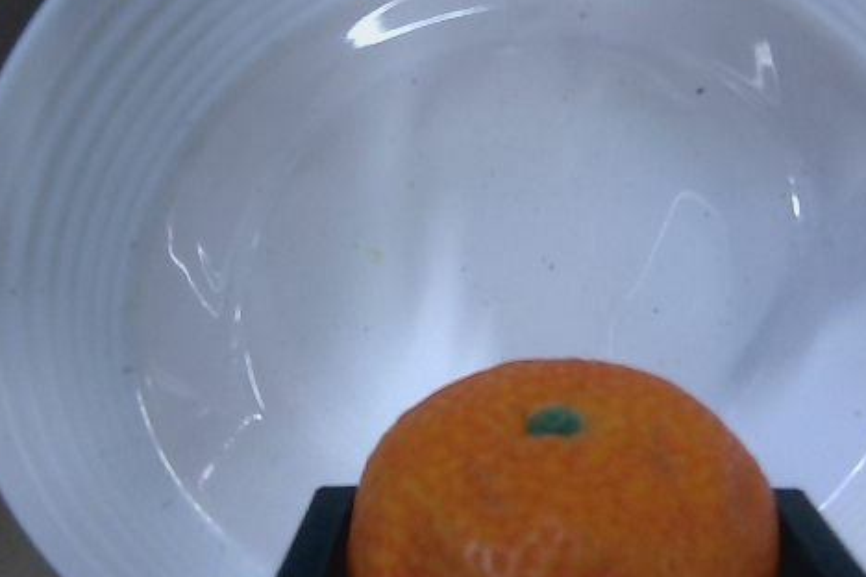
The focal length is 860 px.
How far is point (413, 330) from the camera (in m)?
0.20
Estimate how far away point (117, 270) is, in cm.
17.2
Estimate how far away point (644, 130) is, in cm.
18.1
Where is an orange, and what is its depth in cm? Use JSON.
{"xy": [561, 522], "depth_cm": 11.3}
